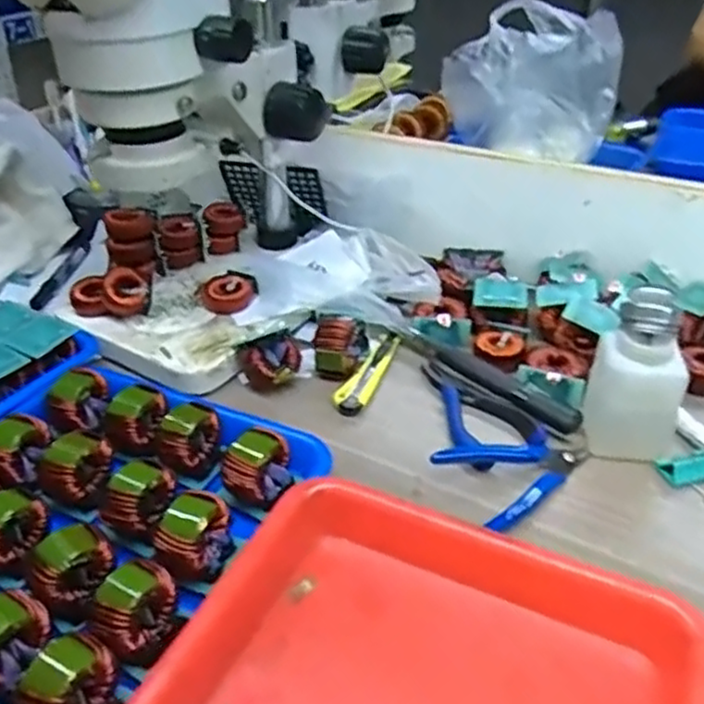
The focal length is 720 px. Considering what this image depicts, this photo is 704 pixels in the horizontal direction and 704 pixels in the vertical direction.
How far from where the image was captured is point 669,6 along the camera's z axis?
1.989 meters

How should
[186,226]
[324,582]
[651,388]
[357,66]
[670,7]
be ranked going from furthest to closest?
[670,7]
[357,66]
[186,226]
[651,388]
[324,582]

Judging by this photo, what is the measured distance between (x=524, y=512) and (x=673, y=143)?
2.585ft

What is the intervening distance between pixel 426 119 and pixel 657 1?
4.647 feet

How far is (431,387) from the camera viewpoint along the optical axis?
62.3 centimetres

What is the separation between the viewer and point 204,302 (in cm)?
67.6

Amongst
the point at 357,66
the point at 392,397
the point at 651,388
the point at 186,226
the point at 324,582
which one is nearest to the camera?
the point at 324,582

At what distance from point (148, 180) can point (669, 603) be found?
18.30 inches

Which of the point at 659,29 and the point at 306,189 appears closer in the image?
the point at 306,189

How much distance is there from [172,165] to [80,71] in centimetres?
9.8

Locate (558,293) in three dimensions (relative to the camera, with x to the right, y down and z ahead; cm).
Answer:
(18.3, -5.2, 64.4)

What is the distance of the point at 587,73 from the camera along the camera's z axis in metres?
0.905

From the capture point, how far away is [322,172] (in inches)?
30.29

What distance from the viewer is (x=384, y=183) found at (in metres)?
0.795

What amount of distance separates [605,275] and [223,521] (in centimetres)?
43.3

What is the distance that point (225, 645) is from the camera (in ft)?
1.273

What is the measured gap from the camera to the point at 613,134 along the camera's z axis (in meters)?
1.066

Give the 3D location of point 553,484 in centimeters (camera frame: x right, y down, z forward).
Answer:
(14.4, 9.4, 52.0)

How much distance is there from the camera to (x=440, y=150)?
0.765m

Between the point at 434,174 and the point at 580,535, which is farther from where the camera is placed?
the point at 434,174

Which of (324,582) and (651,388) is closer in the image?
(324,582)

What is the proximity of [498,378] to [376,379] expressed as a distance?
102 millimetres

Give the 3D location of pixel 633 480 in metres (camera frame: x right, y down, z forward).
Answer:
(0.201, 0.092, 0.523)
